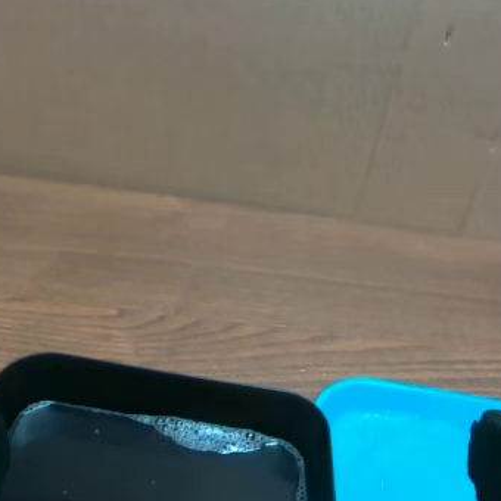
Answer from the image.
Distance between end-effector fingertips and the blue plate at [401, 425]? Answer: Around 26.8 cm.
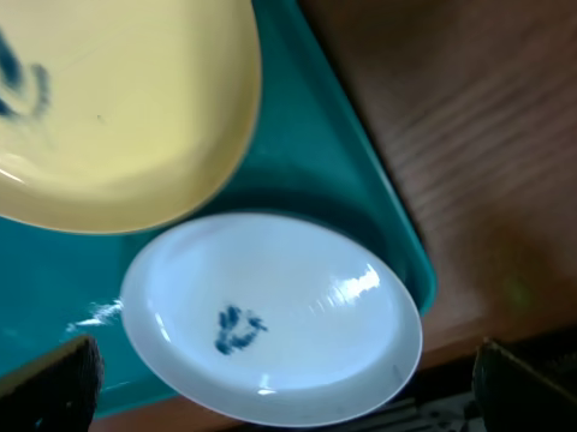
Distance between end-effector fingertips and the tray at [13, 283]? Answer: Around 25.8 cm.
